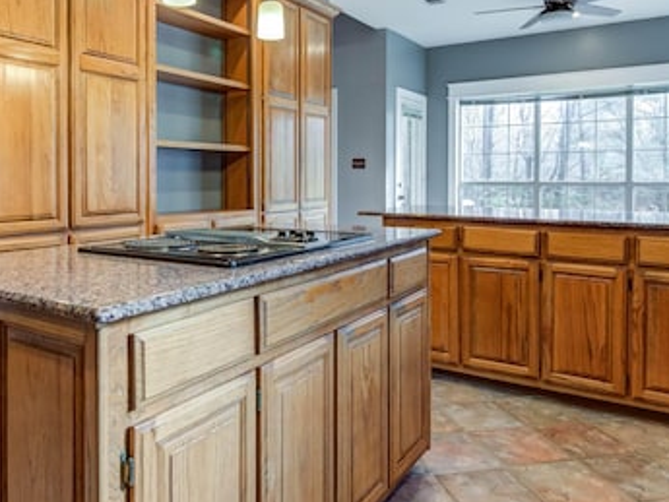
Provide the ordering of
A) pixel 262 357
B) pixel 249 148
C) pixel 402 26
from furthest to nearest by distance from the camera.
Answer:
pixel 402 26
pixel 249 148
pixel 262 357

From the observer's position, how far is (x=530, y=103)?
21.5 ft

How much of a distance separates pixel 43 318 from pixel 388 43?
5.55 metres

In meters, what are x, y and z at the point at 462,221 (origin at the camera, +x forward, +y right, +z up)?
(3.18, 0.66, 0.16)

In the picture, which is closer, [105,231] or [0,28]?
[0,28]

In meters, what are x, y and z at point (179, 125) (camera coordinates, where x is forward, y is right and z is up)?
(3.57, -0.96, 0.78)

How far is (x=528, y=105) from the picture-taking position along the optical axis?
6577 mm

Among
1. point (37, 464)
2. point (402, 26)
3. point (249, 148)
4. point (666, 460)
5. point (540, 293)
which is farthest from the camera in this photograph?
point (402, 26)

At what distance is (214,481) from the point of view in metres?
1.25

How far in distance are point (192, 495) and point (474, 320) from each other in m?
2.31

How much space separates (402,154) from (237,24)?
308cm

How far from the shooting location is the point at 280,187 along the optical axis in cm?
396

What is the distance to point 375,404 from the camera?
1910mm

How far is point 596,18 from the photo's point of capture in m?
5.82

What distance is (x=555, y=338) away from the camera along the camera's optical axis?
3095mm

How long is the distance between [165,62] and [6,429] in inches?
107

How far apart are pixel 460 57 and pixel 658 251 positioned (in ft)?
14.8

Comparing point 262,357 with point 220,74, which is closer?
point 262,357

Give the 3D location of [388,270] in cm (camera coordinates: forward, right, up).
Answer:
(197, 17, -6)

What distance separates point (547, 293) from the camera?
306 centimetres

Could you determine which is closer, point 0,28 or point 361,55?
point 0,28

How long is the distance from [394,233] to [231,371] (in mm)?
1054

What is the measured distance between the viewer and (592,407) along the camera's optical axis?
3134 millimetres
